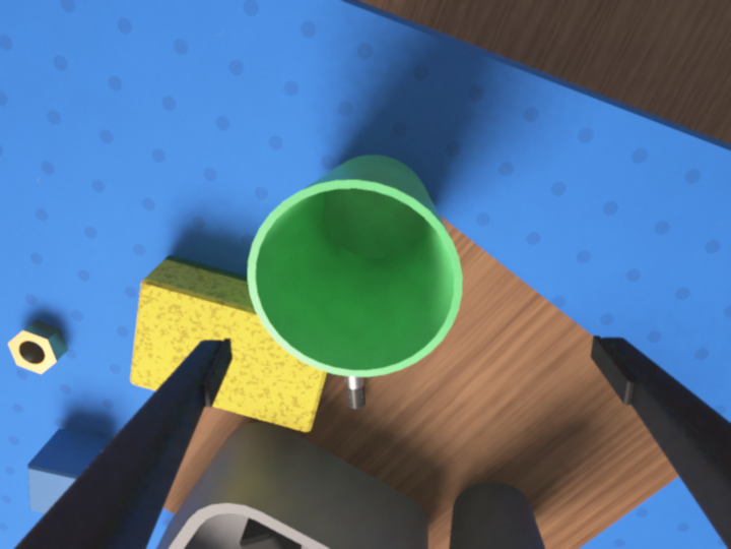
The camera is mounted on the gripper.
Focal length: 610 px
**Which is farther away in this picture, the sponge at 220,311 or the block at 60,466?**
the block

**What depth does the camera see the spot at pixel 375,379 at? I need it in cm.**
35.9 cm

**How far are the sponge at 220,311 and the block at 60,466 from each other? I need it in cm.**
15.9 cm

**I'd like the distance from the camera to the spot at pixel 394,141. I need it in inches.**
11.9 in

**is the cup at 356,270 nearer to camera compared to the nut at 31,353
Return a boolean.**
true

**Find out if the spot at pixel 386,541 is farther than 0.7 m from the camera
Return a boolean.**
false

